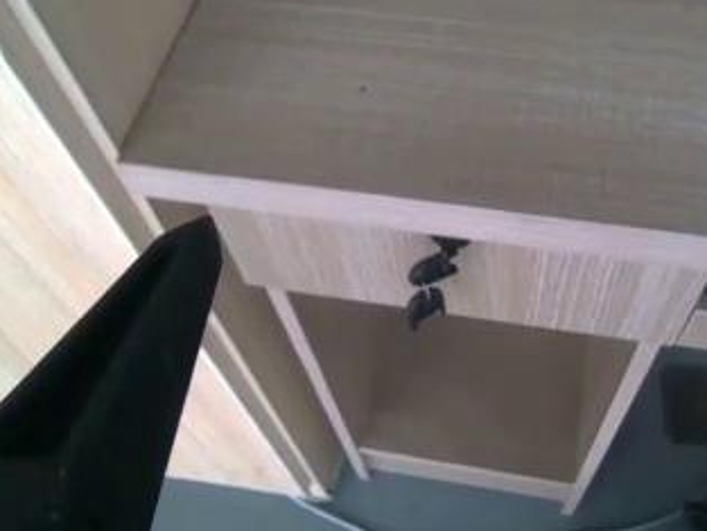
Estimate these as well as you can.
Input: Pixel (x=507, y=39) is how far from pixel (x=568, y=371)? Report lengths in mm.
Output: 591 mm.
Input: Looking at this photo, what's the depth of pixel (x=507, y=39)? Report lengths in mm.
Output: 409 mm.
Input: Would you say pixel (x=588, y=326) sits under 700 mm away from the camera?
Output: Yes.
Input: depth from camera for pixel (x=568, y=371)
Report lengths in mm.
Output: 906 mm.
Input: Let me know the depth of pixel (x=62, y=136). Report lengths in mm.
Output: 361 mm.
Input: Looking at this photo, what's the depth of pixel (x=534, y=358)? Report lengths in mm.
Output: 922 mm.
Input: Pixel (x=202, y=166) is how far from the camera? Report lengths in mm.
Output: 382 mm.
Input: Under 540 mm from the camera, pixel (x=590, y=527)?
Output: No.
